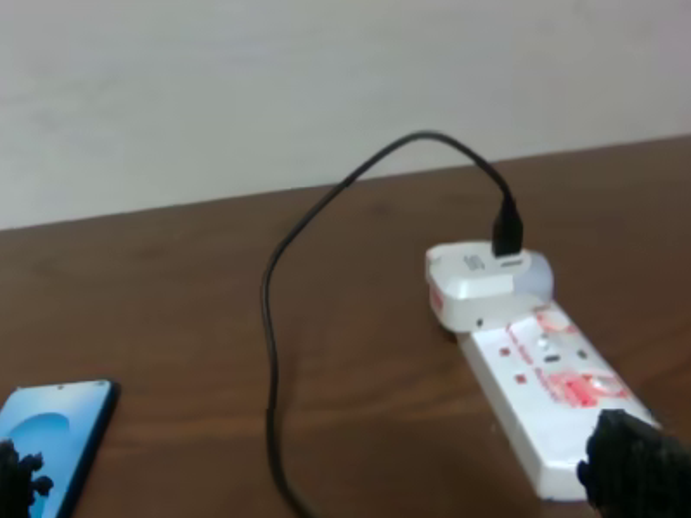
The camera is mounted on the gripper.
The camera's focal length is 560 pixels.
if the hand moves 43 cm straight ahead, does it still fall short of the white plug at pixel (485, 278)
No
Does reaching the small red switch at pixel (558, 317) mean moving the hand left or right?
Right
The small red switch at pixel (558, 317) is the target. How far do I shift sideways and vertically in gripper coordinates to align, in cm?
Right 16.2 cm, down 9.2 cm
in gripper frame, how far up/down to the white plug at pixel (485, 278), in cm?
Down 6.7 cm
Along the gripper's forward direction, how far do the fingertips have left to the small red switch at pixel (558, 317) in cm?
About 22.4 cm
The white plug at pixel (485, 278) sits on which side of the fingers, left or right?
Right
